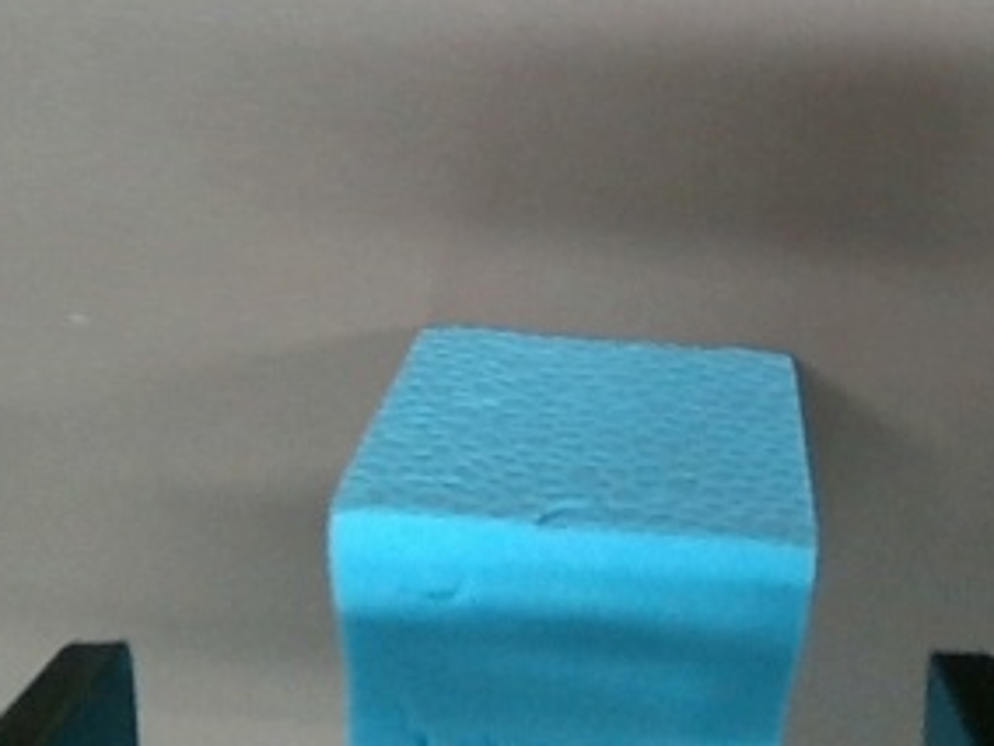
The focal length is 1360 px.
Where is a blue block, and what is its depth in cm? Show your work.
Position in the image: (572, 520)
Edge pixels: (343, 624), (796, 661)
Apparent size = sqrt((796 - 343)^2 + (661 - 624)^2) = 455 px
True size ≈ 5.8 cm
Distance from the camera = focal length * true size / apparent size = 1360 * 5.8 / 455 = 17.3 cm
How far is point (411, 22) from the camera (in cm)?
21.0
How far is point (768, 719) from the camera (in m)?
0.173
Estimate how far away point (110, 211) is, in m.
0.221
